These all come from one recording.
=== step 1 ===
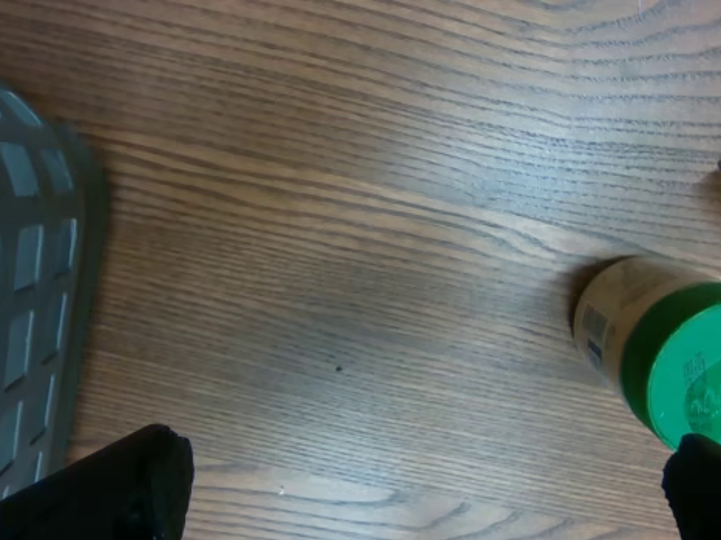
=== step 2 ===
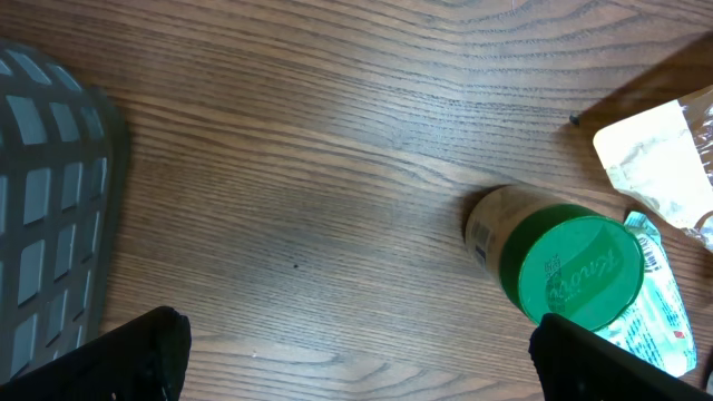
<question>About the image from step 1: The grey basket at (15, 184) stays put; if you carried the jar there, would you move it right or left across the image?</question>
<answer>left</answer>
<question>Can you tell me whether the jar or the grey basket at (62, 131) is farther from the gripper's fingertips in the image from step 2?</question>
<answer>grey basket</answer>
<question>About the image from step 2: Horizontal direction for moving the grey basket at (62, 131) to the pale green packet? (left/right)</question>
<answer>right</answer>
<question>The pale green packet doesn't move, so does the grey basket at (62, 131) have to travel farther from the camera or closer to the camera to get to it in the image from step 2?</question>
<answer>farther</answer>
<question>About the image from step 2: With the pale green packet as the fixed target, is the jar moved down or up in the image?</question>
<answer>down</answer>
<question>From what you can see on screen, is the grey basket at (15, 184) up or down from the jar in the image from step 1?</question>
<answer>up</answer>
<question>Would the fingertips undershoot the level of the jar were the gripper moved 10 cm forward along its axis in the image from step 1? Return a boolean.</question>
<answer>False</answer>
